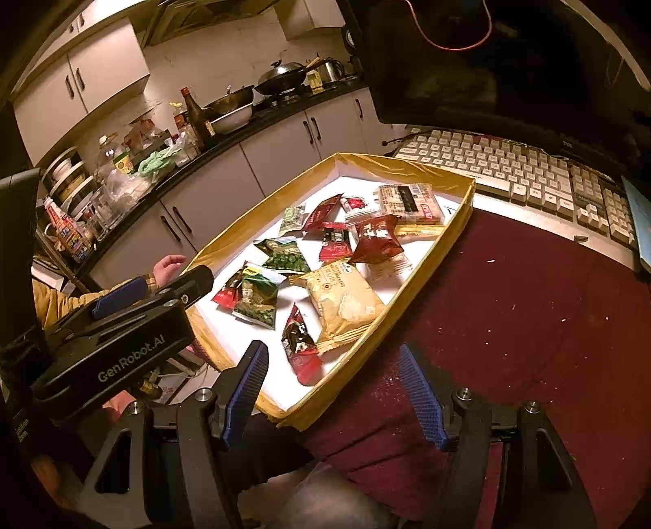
Along the camera's viewing axis, the point at column 172, row 189 is 747 millimetres out.
The depth of the point at column 486, row 158 is 295 millimetres.
distance from the point at column 490, row 231 to the point at column 172, row 189 is roughly 955 millimetres
Looking at the point at column 490, row 231 and the point at column 471, row 131, the camera sits closer to the point at column 490, row 231.
The distance from the camera to the point at column 476, row 298 is 202 millimetres.
From where the picture was taken, the point at column 241, row 263 is about 314 millimetres away.
The point at column 129, row 264 has a depth from the camera of 706 millimetres.
